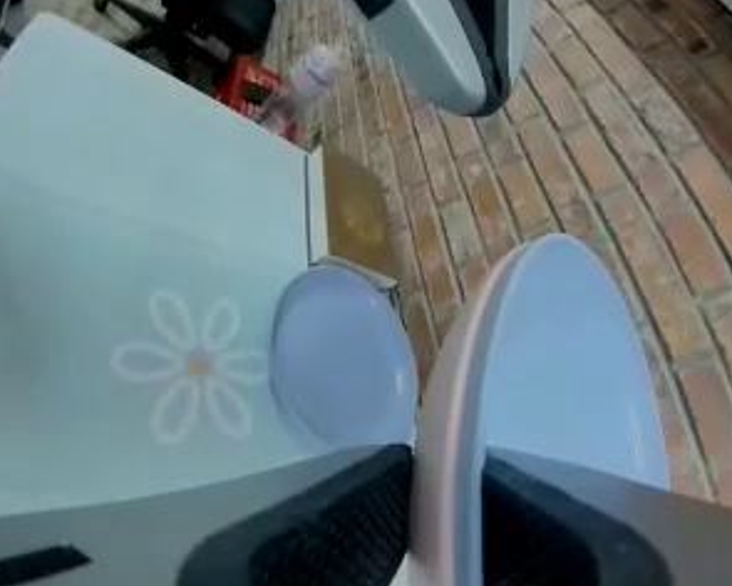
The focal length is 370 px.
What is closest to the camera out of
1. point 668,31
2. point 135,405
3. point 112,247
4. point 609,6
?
point 135,405

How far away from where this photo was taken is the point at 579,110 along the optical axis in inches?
19.67

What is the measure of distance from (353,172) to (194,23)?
114.5 centimetres

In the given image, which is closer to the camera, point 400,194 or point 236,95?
point 400,194

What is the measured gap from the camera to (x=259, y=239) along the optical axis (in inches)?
20.24

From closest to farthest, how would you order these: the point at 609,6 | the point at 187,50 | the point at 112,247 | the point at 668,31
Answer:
the point at 112,247, the point at 668,31, the point at 609,6, the point at 187,50

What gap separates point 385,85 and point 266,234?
569mm

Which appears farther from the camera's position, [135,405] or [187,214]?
[187,214]

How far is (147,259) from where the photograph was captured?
1.263 ft

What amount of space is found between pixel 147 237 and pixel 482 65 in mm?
396

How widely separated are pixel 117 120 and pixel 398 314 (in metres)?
0.52

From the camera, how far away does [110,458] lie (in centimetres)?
29.1

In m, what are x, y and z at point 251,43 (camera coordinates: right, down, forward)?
(-0.486, -0.974, 1.311)

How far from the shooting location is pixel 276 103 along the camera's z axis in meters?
0.87

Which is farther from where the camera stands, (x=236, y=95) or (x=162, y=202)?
(x=236, y=95)

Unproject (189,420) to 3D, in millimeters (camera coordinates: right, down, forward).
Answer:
(-174, 126, 357)

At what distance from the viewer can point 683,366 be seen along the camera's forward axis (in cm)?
35.6

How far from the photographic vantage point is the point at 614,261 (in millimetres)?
434

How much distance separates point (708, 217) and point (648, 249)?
0.298 ft

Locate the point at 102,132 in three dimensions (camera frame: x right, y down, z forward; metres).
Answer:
(-0.313, -0.177, 0.382)

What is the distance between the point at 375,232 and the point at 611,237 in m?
0.38

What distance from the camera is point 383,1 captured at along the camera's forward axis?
106 mm

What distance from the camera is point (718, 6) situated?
1.118 feet
